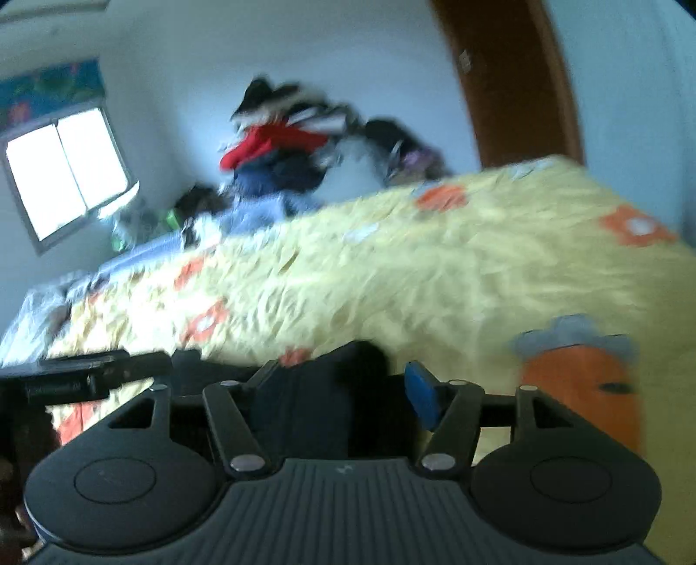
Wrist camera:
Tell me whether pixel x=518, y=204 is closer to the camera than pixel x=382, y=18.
Yes
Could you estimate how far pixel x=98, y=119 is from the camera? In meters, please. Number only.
1.9
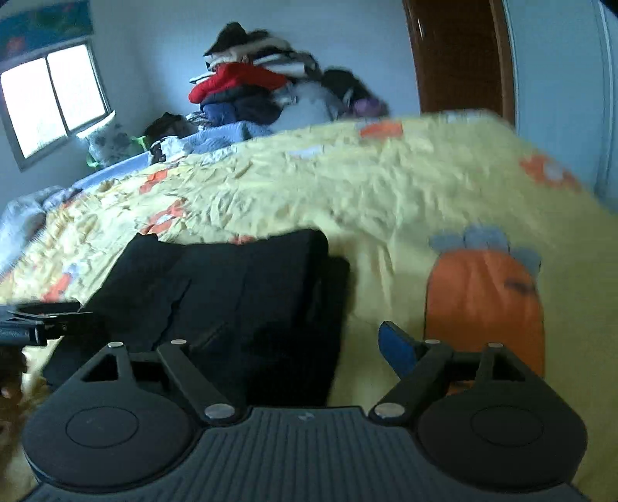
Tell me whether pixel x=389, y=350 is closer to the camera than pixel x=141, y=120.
Yes
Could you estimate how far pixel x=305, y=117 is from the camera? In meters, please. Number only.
1.8
